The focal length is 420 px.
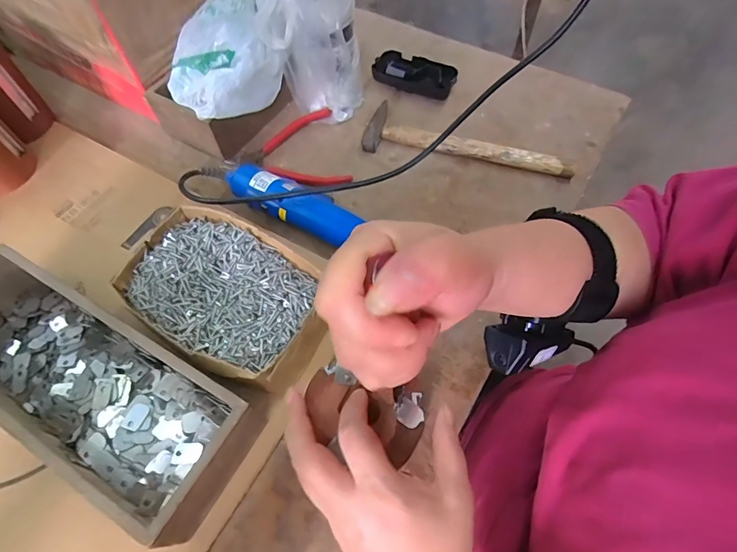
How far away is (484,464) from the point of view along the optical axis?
33.6 centimetres

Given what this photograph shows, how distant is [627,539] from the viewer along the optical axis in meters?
0.18

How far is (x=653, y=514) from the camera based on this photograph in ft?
0.57

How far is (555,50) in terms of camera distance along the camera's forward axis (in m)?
1.64

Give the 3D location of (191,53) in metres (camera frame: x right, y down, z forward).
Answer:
(-0.193, -0.242, 0.458)

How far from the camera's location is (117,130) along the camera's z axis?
55.3 cm

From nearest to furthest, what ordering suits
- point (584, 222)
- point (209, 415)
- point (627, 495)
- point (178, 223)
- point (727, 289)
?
point (627, 495) → point (727, 289) → point (584, 222) → point (209, 415) → point (178, 223)

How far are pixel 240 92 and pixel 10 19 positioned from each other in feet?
1.27

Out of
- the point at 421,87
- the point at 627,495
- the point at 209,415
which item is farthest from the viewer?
the point at 421,87

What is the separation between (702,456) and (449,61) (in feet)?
1.90

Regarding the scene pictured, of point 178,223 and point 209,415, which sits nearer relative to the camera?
point 209,415

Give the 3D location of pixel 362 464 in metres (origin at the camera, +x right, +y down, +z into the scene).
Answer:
(-0.003, 0.102, 0.229)

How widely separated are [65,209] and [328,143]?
12.03 inches

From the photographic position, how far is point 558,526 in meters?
0.22

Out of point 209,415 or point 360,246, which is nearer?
point 360,246

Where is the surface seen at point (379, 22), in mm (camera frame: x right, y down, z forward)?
(17, -393, 647)

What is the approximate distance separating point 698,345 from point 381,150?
39.4 cm

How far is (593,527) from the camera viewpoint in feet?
0.64

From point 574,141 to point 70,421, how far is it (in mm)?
585

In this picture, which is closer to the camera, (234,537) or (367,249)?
(367,249)

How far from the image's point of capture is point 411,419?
26.7 cm

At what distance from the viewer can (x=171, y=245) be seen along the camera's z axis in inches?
15.24
